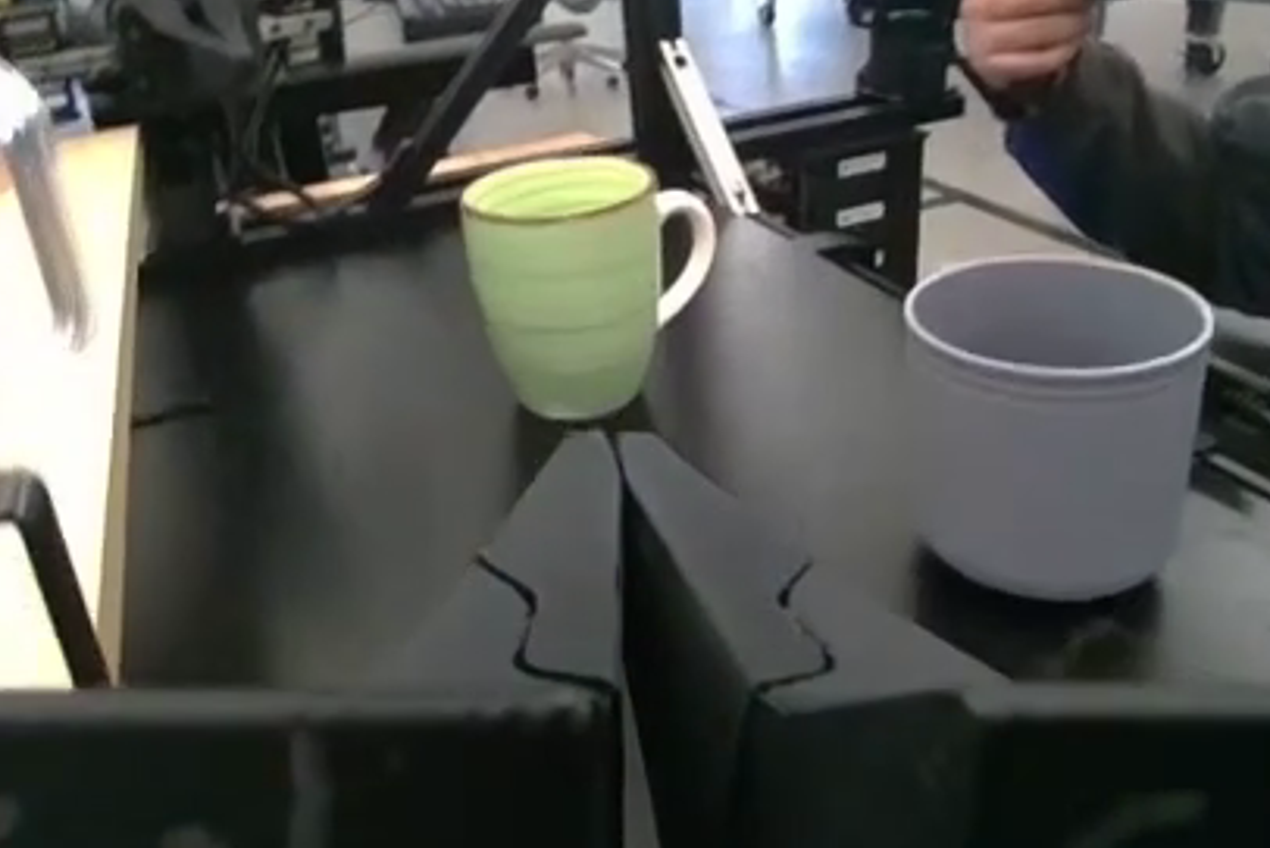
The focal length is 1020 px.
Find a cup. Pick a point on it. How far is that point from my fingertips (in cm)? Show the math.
Where the fingertips would meet: at (615, 487), depth ≈ 11.0 cm
Cup: at (599, 295), depth ≈ 43.1 cm
Forward = object depth − fingertip depth = 43.1 − 11.0 = 32.1 cm
Right of the fingertips ≈ 2.3 cm
Down from the fingertips ≈ -2.5 cm
Total distance = √(forward² + right² + down²) = √(32.1² + 2.3² + (-2.5)²) = 32.3 cm
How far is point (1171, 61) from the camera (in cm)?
353.8
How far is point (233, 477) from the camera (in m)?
0.461
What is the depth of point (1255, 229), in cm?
81.2
